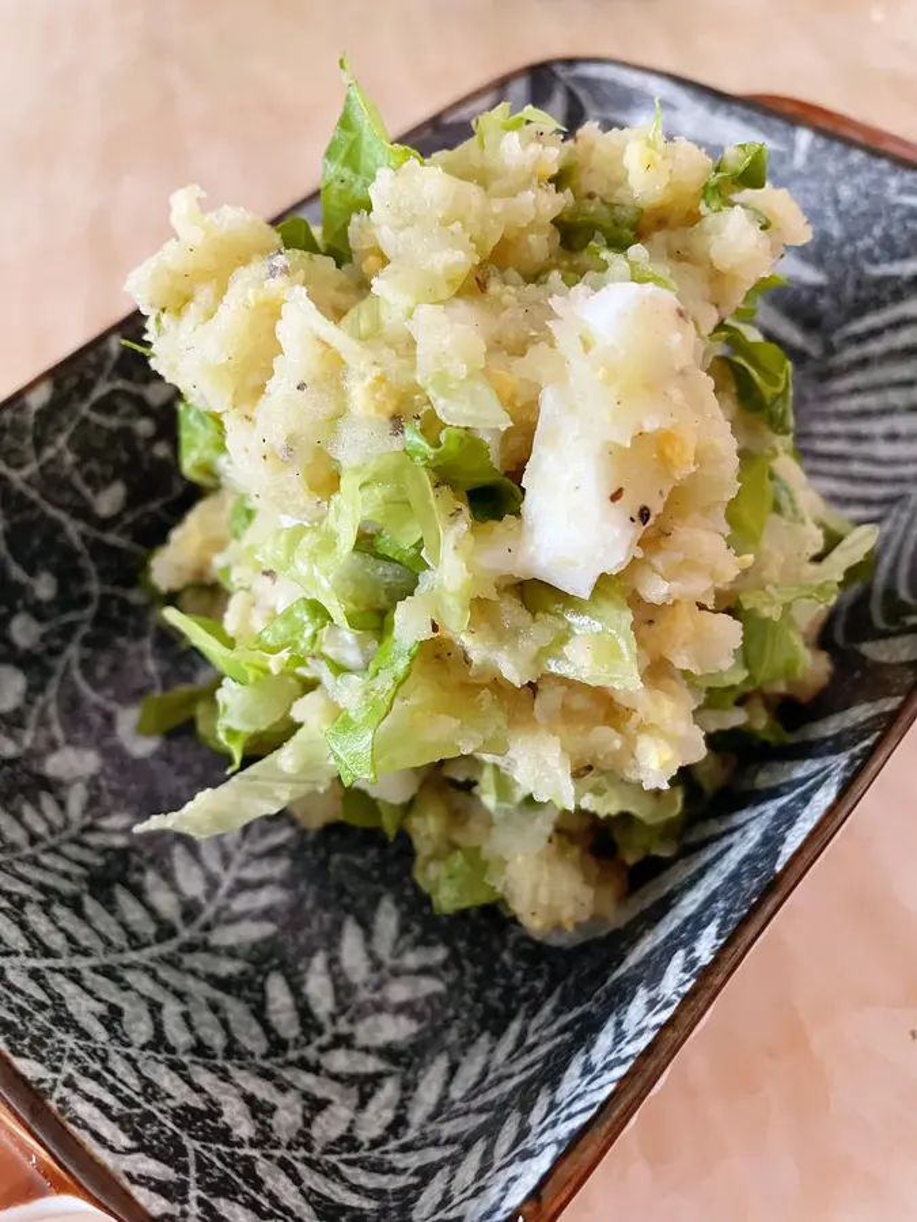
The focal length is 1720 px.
estimated depth of the mashed potato (cm) = 19.3
the shredded lettuce at pixel [353, 164] camera depth (cm) = 20.8
range delta the point at [882, 359] minus the point at [336, 379] (cm) = 6.1
